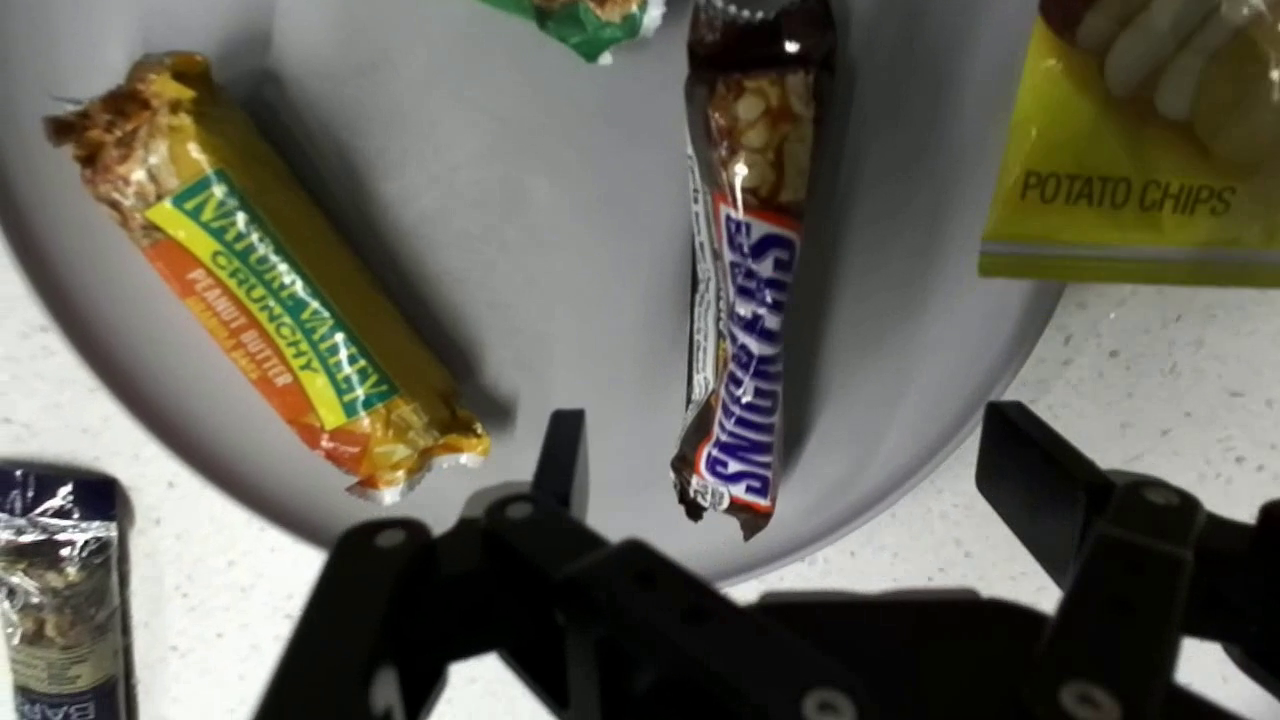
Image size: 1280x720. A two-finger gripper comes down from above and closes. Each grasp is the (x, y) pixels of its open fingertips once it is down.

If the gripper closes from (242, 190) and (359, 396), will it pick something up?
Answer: No

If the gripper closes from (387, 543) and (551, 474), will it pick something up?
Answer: No

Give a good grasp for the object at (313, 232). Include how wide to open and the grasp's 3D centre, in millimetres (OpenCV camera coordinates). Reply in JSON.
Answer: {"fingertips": [[127, 305], [413, 191]], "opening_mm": 87, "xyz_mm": [-98, -26, 186]}

